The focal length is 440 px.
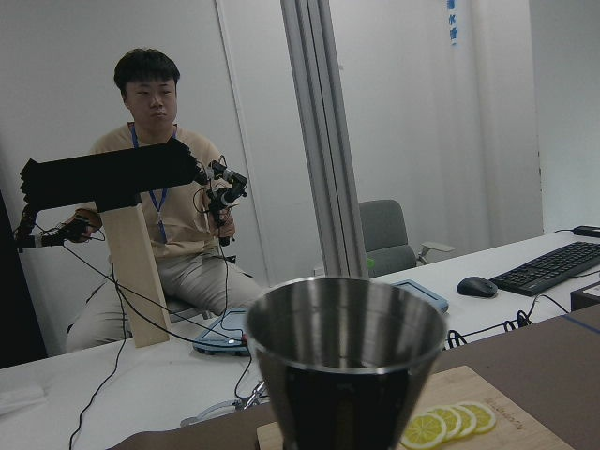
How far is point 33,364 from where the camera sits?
1.229m

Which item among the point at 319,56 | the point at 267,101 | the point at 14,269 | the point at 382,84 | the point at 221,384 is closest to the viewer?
the point at 319,56

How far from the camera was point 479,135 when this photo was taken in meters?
2.554

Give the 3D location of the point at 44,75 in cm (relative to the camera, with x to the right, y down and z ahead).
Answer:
(-130.4, -77.5, 221.2)

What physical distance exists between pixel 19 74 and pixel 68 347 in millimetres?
1580

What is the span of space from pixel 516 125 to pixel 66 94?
236.8 centimetres

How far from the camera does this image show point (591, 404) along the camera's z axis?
55.8cm

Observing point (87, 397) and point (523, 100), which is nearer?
point (87, 397)

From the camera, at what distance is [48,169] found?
110.2 cm

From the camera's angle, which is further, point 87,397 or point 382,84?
point 382,84

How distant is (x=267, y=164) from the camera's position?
259.3cm

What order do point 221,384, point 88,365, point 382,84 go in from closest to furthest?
point 221,384, point 88,365, point 382,84

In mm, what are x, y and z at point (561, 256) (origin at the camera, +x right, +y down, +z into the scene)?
(792, 88, 1323)

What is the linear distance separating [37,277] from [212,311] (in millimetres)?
1350

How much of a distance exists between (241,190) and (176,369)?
20.35 inches

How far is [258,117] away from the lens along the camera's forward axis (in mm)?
2532

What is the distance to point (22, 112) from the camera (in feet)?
7.236

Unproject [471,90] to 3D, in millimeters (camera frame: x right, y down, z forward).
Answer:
(976, -784, 2494)

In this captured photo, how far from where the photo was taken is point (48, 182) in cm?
110.9

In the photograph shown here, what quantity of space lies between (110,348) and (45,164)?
0.540m

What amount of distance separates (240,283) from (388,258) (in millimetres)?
928

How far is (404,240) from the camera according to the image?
224.1 cm
